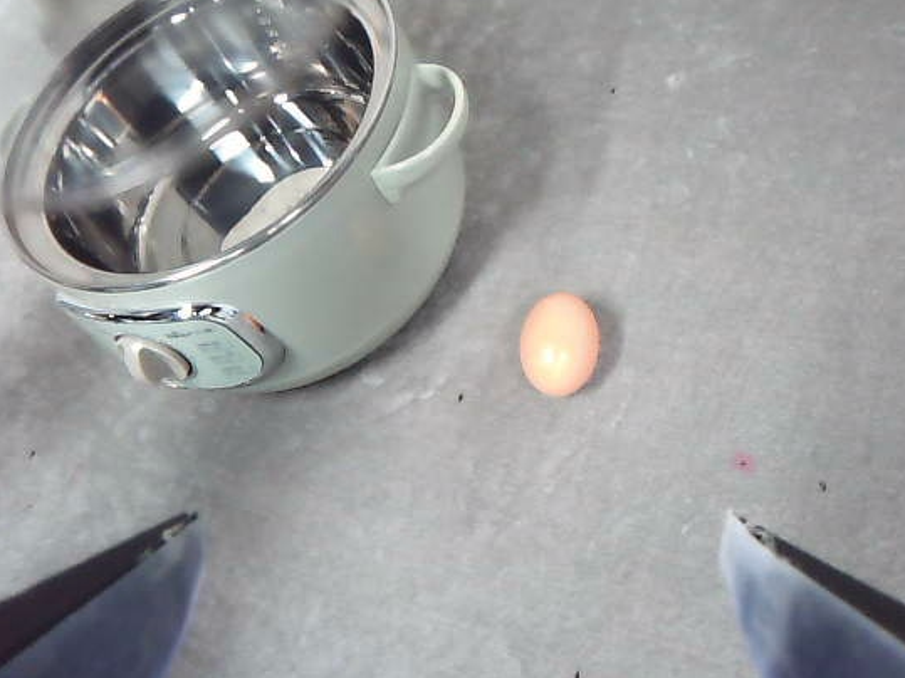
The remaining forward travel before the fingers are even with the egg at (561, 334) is 0.260 m.
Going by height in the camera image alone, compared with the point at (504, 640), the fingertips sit higher.
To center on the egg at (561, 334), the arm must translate right.
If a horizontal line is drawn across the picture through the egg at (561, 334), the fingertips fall below it.
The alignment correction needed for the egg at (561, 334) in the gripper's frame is 0.043 m right and 0.044 m down.
